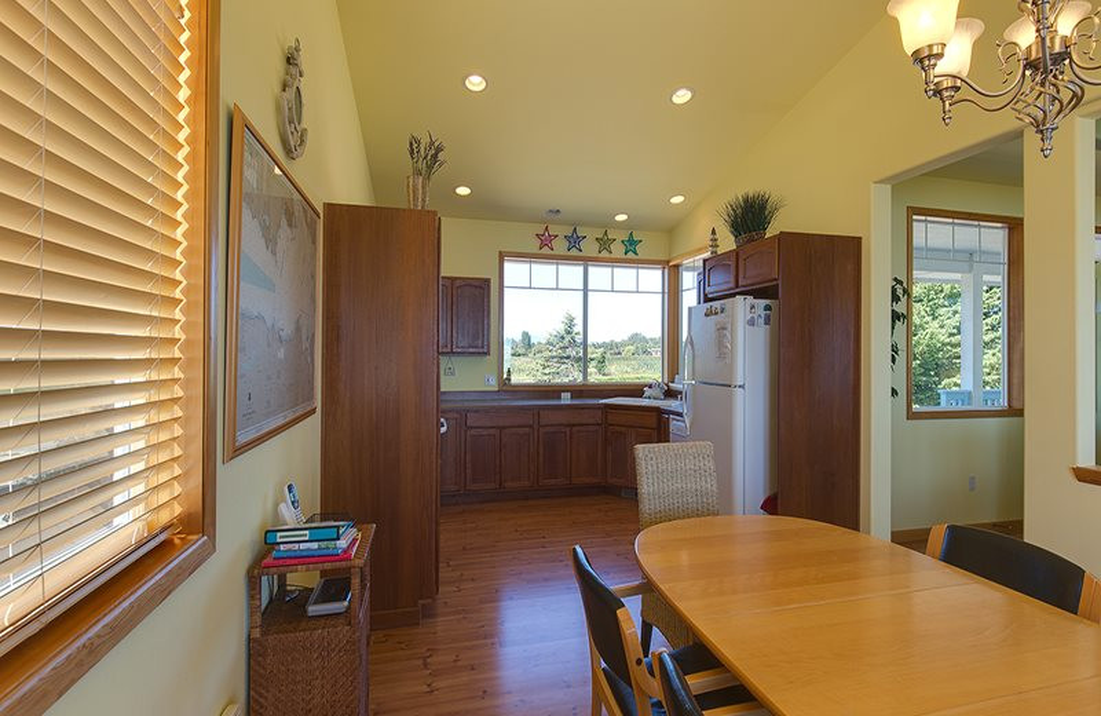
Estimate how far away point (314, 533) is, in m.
1.584
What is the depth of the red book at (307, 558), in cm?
155.5
